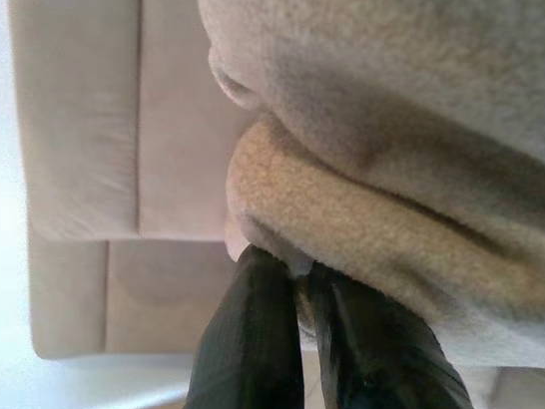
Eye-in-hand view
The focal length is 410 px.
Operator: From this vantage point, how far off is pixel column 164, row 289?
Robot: about 92.8cm
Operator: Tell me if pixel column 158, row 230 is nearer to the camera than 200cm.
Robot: yes
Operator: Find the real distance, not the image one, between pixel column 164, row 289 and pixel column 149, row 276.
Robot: about 4.9cm
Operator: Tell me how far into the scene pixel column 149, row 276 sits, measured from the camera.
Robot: about 90.4cm
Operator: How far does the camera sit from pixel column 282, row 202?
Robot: about 6.8cm
